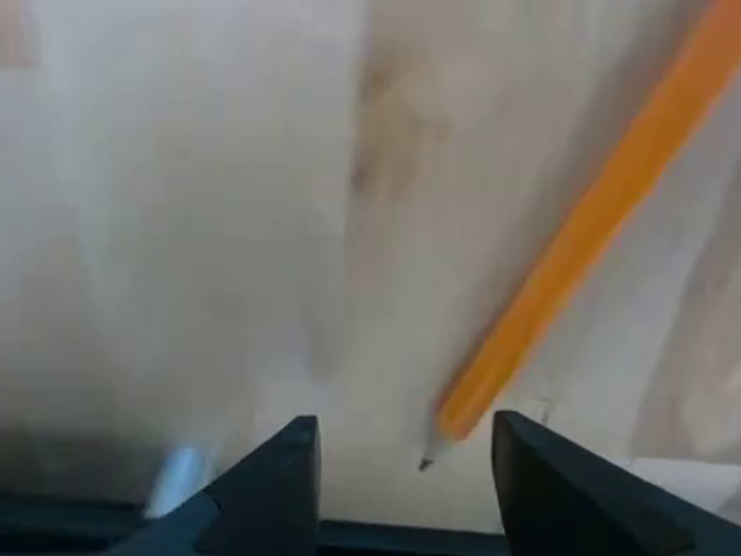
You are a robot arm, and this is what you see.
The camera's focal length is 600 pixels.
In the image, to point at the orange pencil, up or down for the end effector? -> up
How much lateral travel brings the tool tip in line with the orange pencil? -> 4.4 centimetres right
